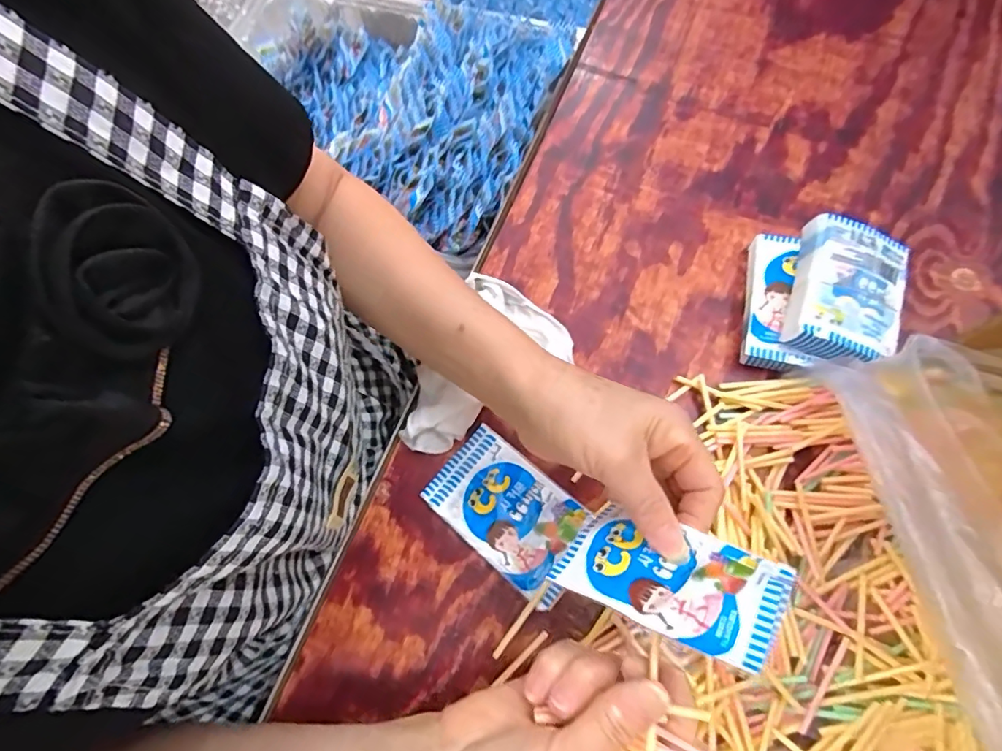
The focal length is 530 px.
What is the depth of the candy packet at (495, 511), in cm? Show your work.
Endpoints: (451, 456), (562, 552)
Physical size ~ 10.2 cm
Size in the image = sqrt((562 - 451)**2 + (552 - 456)**2) = 147 px
Depth = focal length * physical size / size in the image = 530 * 10.2 / 147 = 36.8 cm
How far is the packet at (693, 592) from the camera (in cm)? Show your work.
Endpoints: (574, 539), (780, 626)
Physical size ~ 10.9 cm
Size in the image = sqrt((780 - 574)**2 + (626 - 539)**2) = 224 px
Depth = focal length * physical size / size in the image = 530 * 10.9 / 224 = 25.8 cm
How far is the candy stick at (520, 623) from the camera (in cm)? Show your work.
Endpoints: (549, 582), (492, 658)
Physical size ~ 6.2 cm
Size in the image = sqrt((549 - 492)**2 + (658 - 582)**2) = 95 px
Depth = focal length * physical size / size in the image = 530 * 6.2 / 95 = 34.6 cm
